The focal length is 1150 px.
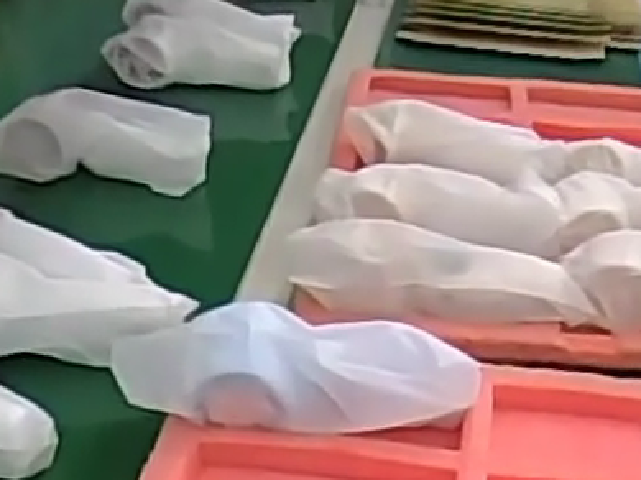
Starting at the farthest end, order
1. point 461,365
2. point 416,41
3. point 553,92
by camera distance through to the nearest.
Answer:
point 416,41, point 553,92, point 461,365

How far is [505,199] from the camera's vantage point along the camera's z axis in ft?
2.696

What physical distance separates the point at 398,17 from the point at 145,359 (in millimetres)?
780

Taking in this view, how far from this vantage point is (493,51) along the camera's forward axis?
1.244 meters

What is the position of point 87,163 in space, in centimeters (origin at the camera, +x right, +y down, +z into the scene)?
(-18.5, -6.1, 96.0)

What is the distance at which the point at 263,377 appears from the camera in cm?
62.1

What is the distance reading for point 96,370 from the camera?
74.1 centimetres

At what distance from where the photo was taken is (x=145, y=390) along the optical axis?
0.627 m

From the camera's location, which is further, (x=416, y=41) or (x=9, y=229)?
(x=416, y=41)

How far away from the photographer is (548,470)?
1.997 feet

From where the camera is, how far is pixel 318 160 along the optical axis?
0.997 metres

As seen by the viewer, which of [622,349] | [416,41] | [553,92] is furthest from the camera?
[416,41]

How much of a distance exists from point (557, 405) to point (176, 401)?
222 millimetres

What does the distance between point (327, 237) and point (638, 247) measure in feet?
0.677

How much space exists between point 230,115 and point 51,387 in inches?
19.69

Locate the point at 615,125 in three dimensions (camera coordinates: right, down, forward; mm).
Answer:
(280, -109, 1069)

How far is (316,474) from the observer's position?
24.56 inches

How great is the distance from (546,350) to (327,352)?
0.175 m

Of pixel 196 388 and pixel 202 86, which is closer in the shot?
pixel 196 388

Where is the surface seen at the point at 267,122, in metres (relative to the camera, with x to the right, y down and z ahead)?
(-0.053, -0.120, 1.192)

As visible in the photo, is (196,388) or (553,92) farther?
(553,92)

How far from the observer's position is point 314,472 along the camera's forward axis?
62.4 cm

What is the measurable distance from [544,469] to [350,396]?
112 mm
